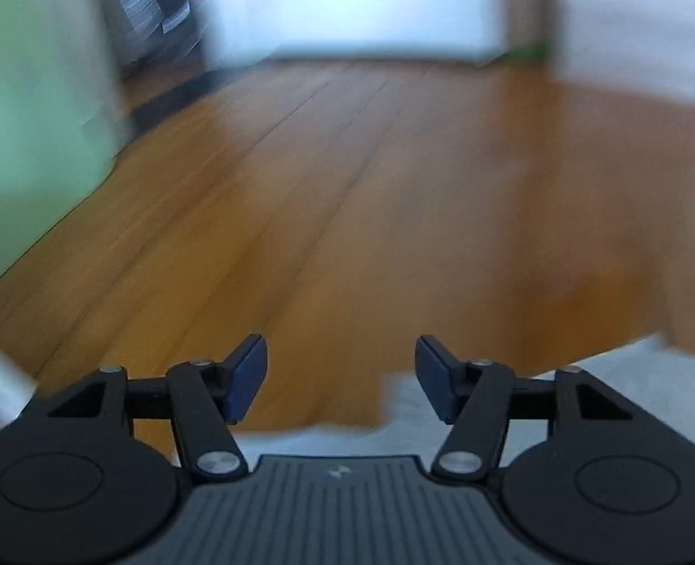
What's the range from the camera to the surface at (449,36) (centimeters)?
~88.0 cm.
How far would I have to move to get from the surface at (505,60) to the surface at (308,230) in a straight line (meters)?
~0.815 m.
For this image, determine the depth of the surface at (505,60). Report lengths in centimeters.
~86.3 cm.
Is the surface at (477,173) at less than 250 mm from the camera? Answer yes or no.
No.
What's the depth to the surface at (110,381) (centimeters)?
~8.8 cm.
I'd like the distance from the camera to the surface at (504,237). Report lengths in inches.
~14.1 in.
